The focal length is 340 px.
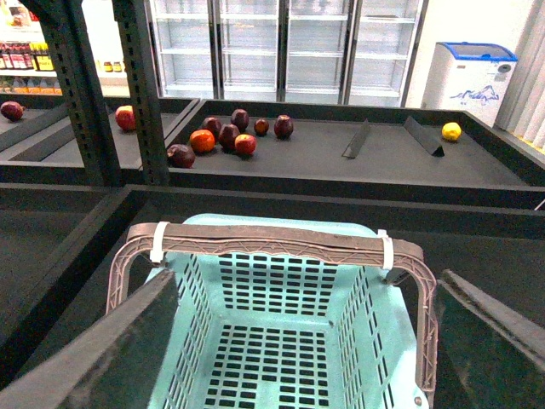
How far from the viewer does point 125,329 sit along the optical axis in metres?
0.073

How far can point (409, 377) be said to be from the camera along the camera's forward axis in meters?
0.311

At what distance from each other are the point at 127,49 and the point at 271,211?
1.521 ft

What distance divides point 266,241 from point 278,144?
104.1 cm

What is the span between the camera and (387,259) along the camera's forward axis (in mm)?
286

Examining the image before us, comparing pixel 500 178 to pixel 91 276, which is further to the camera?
pixel 500 178

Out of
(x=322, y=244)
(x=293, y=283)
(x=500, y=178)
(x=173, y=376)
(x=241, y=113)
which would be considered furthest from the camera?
(x=241, y=113)

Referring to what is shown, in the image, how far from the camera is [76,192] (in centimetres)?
85.5

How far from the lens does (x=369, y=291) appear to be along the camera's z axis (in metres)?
0.449

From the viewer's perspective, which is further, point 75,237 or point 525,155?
point 525,155

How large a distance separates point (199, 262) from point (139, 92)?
0.424 meters

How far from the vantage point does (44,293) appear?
1.821ft

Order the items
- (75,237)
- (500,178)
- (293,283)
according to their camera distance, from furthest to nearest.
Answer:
(500,178), (75,237), (293,283)

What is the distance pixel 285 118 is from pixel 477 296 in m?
1.270

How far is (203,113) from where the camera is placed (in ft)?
4.895

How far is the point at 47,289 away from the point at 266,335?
373 millimetres

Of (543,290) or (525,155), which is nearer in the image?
(543,290)

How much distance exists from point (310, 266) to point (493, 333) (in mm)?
467

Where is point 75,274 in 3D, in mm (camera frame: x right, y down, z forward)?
(-368, 124, 630)

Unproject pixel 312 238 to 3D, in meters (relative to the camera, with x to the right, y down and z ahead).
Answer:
(0.035, 0.026, 0.295)

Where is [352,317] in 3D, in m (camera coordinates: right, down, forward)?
(0.119, 0.163, 0.506)

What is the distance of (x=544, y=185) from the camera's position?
1006mm

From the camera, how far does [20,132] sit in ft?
4.405
